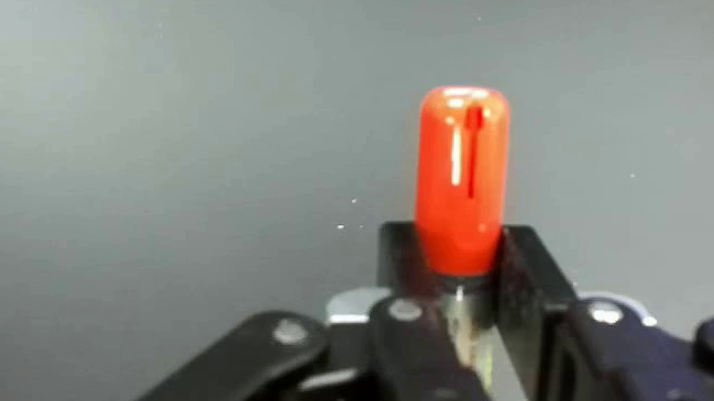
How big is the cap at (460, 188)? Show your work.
Real size ≈ 3.8 cm
Edges: (457, 278), (465, 87)
Apparent size = √((465 − 457)² + (278 − 87)²) = 191 px
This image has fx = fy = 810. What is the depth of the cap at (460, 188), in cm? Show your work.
Distance = focal length × real size ÷ apparent size = 810 × 3.8 ÷ 191 = 16.1 cm
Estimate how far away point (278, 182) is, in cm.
33.9
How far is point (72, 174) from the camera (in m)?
0.33
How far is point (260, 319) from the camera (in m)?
0.12
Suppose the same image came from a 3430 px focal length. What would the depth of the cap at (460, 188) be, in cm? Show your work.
Distance = focal length × real size ÷ apparent size = 3430 × 3.8 ÷ 191 = 68.2 cm
